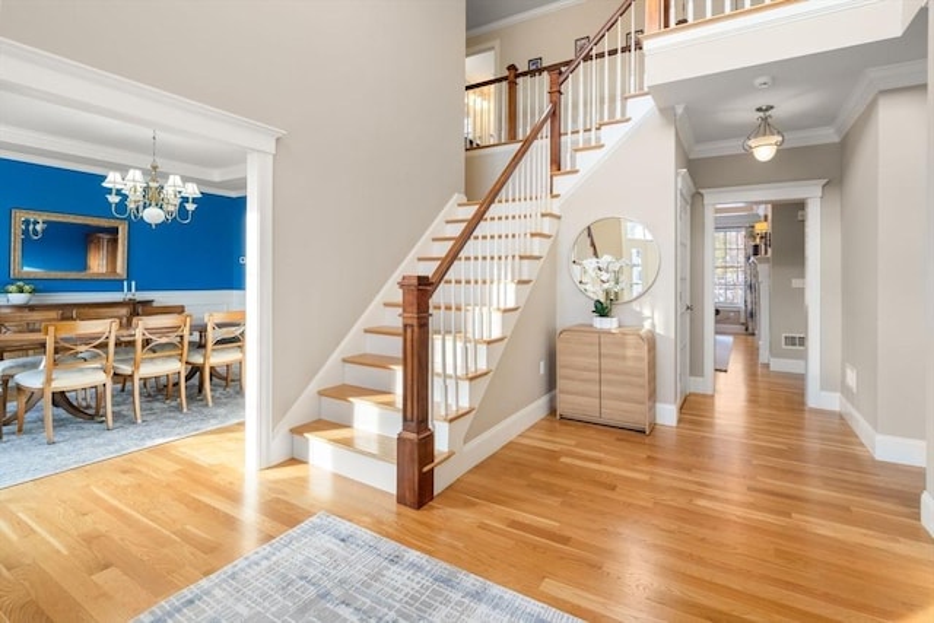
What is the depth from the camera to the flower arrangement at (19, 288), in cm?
520.7
